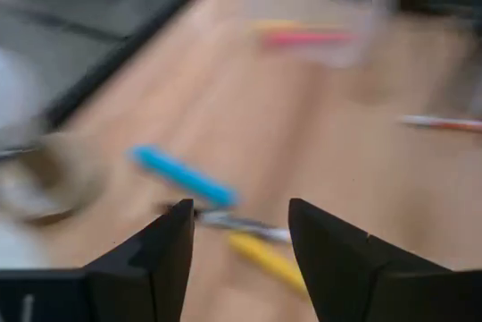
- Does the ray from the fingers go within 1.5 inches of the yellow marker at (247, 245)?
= Nope.
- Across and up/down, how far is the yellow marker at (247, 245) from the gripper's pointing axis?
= Right: 0.6 inches, down: 3.6 inches.
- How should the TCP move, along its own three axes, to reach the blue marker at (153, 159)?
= Left: 3.0 inches, down: 1.6 inches, forward: 7.2 inches.
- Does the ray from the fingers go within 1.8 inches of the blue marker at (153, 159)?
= Nope.
